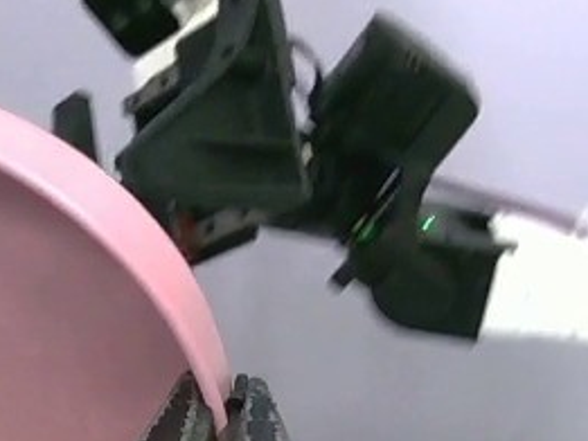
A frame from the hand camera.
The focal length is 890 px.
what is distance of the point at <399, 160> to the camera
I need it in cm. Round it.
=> Roughly 43 cm.
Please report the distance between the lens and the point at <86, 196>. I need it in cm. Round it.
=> I'd say 12 cm.
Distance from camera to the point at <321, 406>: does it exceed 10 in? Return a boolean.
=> true
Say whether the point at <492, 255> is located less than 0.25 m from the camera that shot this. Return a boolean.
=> false
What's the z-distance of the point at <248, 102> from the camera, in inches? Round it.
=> The camera is 14 in from the point at <248, 102>.
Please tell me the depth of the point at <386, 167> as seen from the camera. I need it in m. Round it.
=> 0.44 m.
